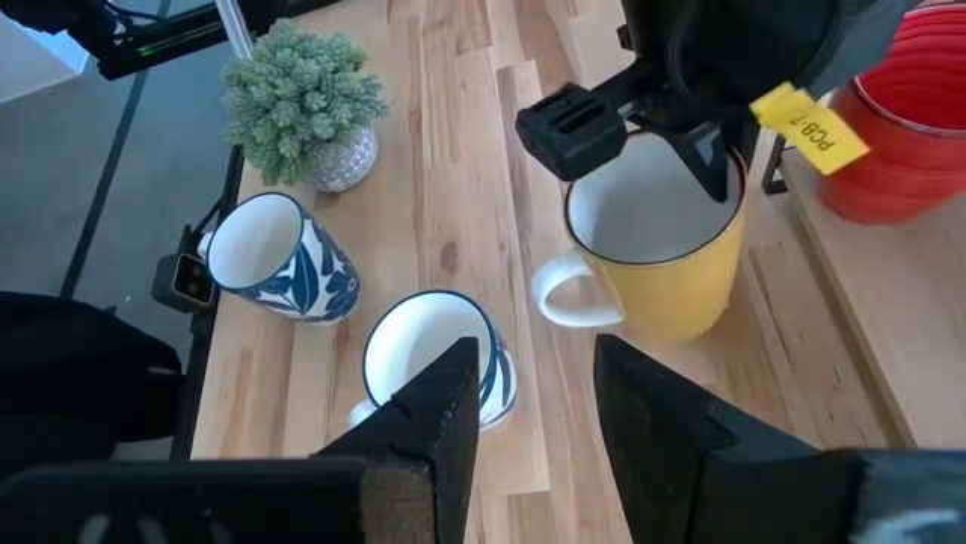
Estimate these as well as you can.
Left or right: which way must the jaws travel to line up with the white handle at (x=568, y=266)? Right.
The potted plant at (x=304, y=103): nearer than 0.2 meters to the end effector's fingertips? Nope.
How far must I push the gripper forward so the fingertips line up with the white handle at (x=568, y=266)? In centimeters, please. 16.6 centimeters.
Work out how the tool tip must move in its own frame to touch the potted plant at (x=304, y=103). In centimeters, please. Left by 17.5 centimeters; up by 4.5 centimeters; forward by 35.3 centimeters.
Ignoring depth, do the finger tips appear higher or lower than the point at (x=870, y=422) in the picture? Higher.
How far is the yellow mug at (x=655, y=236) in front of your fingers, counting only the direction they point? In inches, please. 7.5 inches.
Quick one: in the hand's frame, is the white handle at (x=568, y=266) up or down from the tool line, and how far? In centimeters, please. Down by 3.9 centimeters.
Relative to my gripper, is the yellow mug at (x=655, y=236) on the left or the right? Right.
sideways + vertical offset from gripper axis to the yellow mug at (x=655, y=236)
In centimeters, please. Right by 8.9 centimeters; down by 2.8 centimeters.
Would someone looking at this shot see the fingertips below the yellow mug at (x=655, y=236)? Yep.
